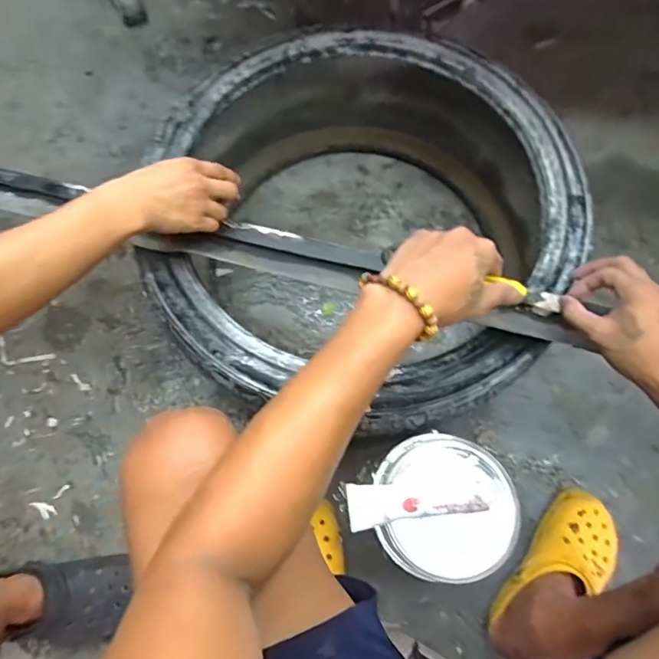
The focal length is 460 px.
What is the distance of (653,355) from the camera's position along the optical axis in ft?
1.348

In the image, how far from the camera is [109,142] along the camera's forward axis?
0.946 m

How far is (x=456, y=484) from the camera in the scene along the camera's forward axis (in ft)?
1.708

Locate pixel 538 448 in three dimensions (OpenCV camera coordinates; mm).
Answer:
(353, 202, 775)

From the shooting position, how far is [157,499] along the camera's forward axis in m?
0.346

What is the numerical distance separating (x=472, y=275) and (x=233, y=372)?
0.304 metres

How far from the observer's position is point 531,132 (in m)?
0.640

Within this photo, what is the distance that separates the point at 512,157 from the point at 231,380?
0.604 meters

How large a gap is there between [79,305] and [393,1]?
0.738 metres

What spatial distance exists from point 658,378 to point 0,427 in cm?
91.9

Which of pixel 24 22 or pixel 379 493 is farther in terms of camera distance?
pixel 24 22

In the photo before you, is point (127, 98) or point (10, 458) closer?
point (10, 458)

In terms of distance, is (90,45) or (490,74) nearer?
(490,74)

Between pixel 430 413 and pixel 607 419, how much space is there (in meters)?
0.422

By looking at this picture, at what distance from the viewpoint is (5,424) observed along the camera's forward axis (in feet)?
2.501

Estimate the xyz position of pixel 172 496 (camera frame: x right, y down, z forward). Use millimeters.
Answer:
(-119, 126, 346)

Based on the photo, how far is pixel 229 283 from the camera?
844mm

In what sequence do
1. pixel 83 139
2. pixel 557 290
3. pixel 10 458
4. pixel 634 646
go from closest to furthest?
pixel 634 646 < pixel 557 290 < pixel 10 458 < pixel 83 139

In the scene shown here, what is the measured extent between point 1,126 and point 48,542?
83.4 centimetres

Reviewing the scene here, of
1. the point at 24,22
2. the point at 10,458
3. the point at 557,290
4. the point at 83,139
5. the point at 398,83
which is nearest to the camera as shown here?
the point at 557,290

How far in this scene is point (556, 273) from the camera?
0.566 m

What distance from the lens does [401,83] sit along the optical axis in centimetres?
85.2

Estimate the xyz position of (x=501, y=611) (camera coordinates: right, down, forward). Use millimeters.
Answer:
(241, 394, 642)
